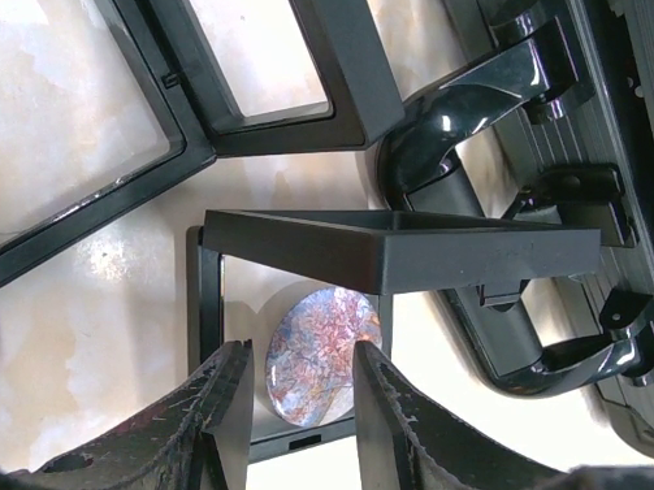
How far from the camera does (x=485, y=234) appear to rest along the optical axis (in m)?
0.102

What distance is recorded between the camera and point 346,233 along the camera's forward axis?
0.313 ft

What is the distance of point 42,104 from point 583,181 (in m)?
0.167

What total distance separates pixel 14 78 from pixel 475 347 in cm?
17.3

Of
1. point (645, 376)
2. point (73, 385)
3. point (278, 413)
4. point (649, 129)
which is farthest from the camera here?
point (645, 376)

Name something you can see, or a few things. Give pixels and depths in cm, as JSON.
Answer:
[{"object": "small open black box", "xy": [211, 308], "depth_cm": 15.2}, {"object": "round marbled brooch", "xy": [317, 326], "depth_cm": 16.6}]

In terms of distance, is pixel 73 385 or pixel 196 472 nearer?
pixel 196 472

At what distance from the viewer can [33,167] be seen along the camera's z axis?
0.427 ft

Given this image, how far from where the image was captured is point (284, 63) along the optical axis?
16.8 centimetres

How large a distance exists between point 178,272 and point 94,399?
40 millimetres

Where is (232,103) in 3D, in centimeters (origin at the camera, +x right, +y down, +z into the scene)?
(-2.5, -3.6, 14.6)

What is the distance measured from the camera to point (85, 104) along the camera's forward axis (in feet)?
0.448

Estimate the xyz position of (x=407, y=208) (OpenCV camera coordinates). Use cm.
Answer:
(2.6, -1.2, 18.3)

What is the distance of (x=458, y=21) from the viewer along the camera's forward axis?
0.195 metres

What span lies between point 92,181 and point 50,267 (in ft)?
0.077

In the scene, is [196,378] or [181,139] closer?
[196,378]

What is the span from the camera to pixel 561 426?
0.277 meters

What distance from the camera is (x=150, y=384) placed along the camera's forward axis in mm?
152
